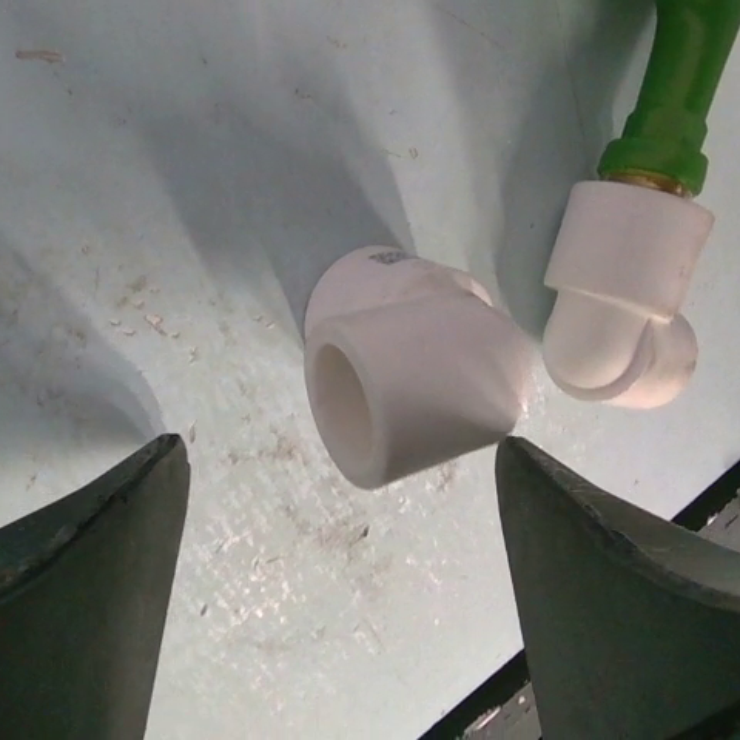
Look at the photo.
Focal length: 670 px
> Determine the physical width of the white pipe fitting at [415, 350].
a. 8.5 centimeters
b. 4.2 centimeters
b
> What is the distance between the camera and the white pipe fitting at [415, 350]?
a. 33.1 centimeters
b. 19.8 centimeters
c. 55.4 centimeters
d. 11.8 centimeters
d
